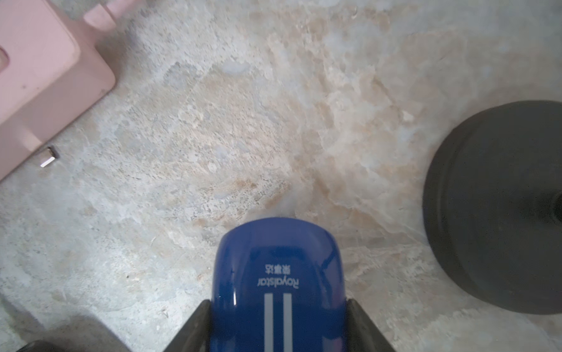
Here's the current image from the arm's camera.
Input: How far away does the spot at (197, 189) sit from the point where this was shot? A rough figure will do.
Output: 13 centimeters.
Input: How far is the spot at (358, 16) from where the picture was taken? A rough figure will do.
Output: 14 centimeters.
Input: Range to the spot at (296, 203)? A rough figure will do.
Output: 13 centimeters.
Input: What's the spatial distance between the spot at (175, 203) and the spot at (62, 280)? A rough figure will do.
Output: 8 centimeters.
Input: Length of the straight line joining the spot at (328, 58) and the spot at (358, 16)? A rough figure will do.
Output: 3 centimeters.
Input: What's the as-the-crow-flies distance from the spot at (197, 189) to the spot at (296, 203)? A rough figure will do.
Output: 6 centimeters.
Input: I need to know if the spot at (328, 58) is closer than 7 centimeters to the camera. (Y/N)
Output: N.
